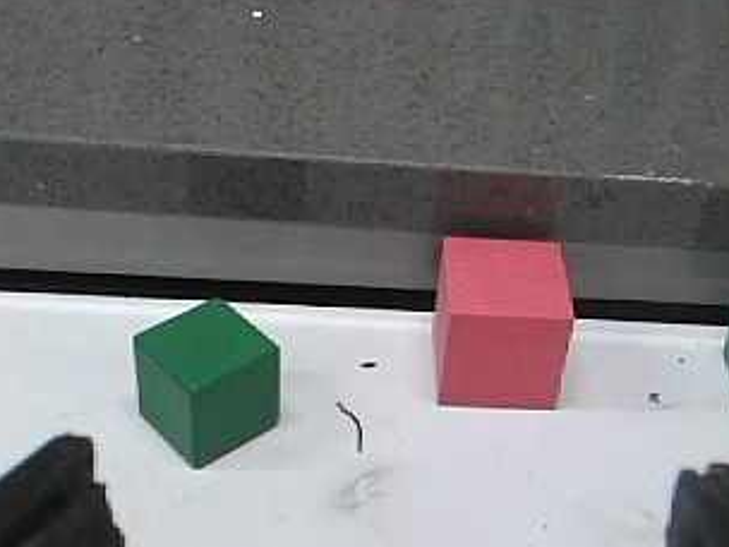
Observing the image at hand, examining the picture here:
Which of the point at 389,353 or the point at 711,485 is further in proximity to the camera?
the point at 389,353

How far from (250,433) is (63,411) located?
9.0 centimetres

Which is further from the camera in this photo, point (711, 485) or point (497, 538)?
point (497, 538)

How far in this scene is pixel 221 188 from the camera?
23.21 inches

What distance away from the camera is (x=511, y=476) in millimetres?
541

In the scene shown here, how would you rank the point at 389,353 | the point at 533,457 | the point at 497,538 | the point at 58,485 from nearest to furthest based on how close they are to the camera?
the point at 58,485
the point at 497,538
the point at 533,457
the point at 389,353

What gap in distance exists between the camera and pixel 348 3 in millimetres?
715

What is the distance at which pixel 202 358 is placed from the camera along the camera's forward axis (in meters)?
0.523

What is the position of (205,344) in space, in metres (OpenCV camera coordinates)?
(-0.071, 0.032, 0.530)

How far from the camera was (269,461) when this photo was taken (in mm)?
542

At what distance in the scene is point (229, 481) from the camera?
1.743 ft

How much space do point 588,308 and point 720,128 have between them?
119mm

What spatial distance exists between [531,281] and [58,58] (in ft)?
0.920

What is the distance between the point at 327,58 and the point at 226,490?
0.257m

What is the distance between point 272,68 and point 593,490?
0.930 feet

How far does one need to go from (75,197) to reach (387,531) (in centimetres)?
23.1

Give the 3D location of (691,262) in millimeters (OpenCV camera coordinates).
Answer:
(171, -6, 609)

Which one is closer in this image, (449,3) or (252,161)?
(252,161)

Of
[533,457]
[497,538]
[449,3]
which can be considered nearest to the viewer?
[497,538]

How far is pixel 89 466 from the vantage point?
108 mm

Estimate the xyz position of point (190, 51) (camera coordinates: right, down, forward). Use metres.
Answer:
(-0.096, -0.122, 0.653)

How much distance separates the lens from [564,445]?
56.0 centimetres

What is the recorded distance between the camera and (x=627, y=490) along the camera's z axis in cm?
53.8
